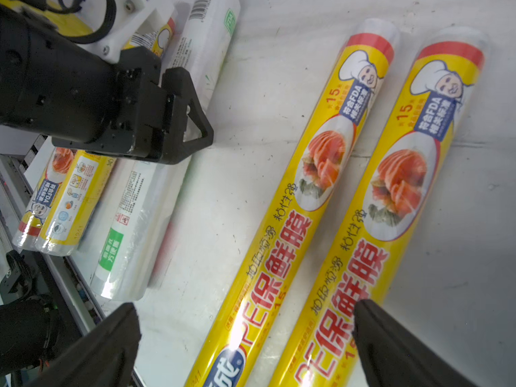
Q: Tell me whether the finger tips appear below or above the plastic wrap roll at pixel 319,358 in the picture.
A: above
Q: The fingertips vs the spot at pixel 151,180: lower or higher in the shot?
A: lower
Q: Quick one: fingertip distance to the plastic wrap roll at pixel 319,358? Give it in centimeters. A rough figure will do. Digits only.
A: 8
